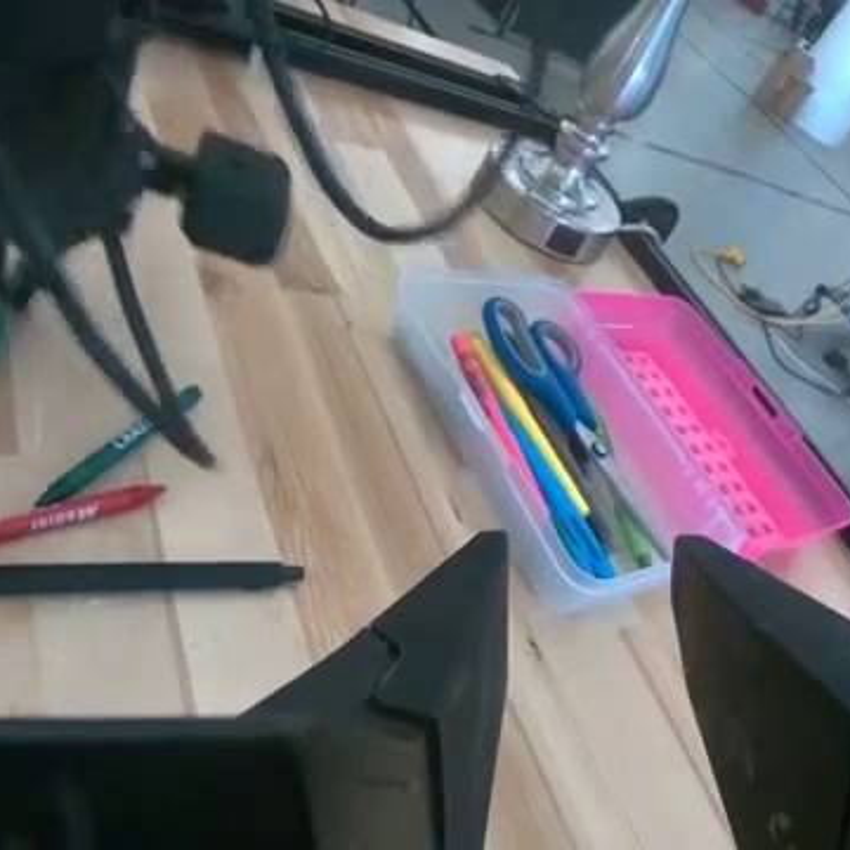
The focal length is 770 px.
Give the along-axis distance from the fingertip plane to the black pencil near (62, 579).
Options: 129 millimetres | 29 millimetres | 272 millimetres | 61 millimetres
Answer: 129 millimetres
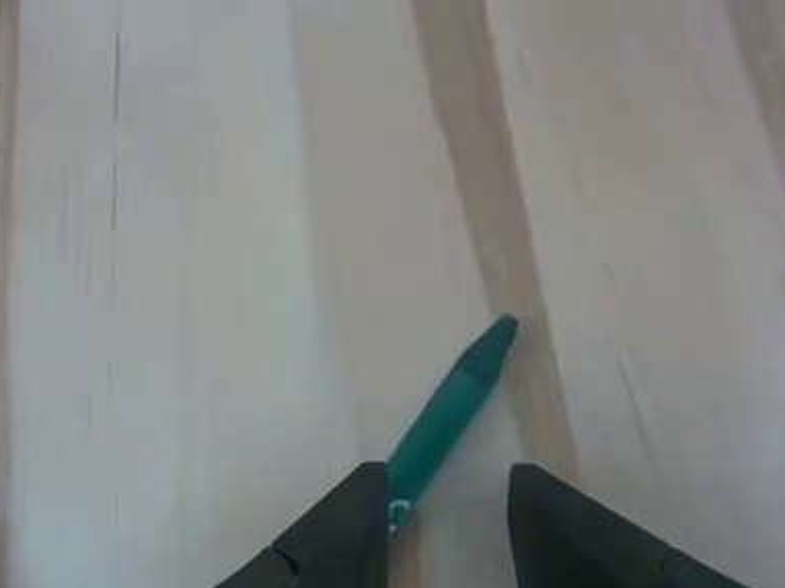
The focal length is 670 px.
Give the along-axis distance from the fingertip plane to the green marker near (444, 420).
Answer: 9 millimetres
